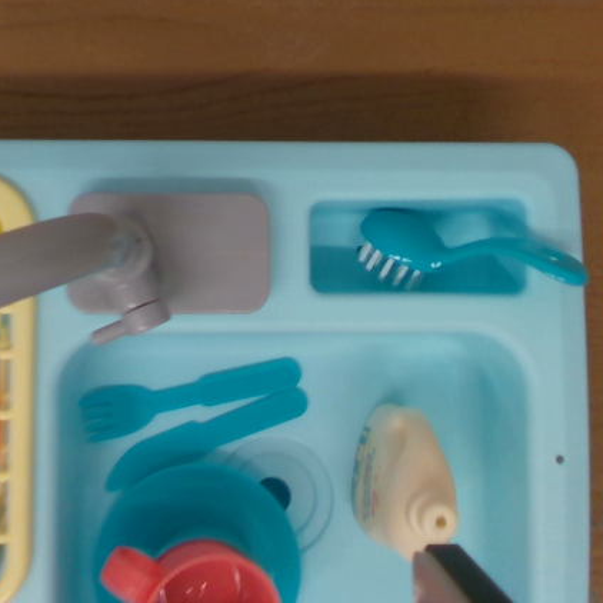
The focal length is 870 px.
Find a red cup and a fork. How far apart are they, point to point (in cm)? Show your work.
Red cup: at (200, 570), depth ≈ 38.7 cm
Fork: at (117, 410), depth ≈ 42.3 cm
Gap across the image ≈ 7.6 cm
Depth gap = 42.3 − 38.7 = 3.6 cm
Total distance = √(gap across the image² + depth gap²) = √(7.6² + 3.6²) = 8.4 cm
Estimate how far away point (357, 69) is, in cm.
47.0
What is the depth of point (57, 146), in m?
0.365
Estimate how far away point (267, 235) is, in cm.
35.3
